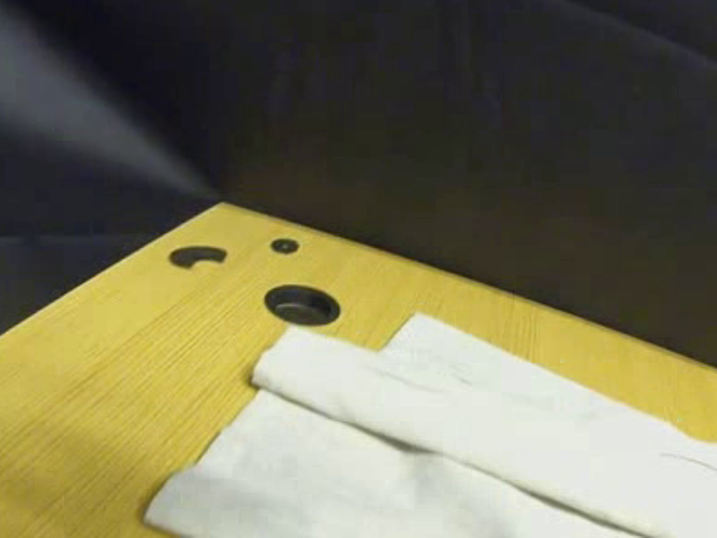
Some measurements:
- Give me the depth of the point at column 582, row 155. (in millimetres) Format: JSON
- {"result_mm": 388}
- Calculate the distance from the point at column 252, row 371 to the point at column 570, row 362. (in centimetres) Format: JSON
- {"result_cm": 23.8}
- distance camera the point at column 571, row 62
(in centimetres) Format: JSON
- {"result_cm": 34.6}
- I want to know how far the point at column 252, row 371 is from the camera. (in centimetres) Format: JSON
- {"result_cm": 30.7}
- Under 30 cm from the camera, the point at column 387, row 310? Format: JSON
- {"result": false}
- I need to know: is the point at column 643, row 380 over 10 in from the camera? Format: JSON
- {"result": true}
